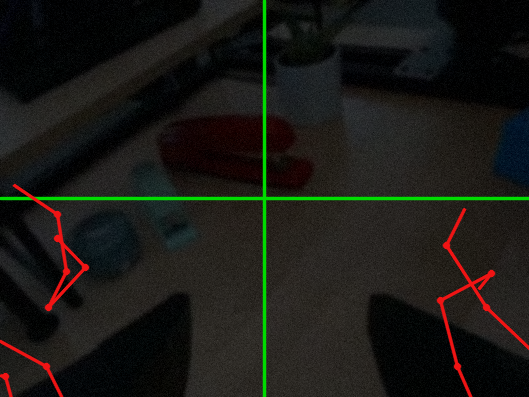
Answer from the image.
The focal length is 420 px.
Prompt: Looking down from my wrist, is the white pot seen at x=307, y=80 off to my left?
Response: No

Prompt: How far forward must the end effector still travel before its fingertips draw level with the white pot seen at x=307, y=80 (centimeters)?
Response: 39.5 cm

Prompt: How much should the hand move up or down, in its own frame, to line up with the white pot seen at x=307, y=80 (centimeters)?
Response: Up by 6.1 cm

